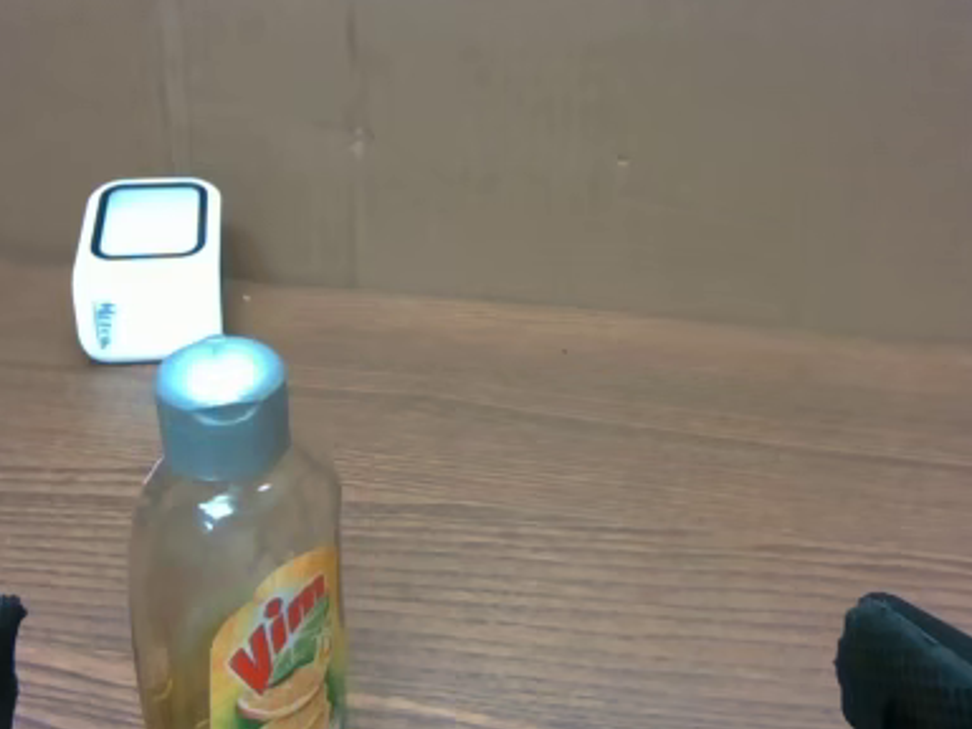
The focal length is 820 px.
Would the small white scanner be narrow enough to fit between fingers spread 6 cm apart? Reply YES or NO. NO
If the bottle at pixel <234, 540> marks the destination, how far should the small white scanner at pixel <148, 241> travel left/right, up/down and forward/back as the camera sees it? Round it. right: 14 cm, down: 11 cm, back: 34 cm
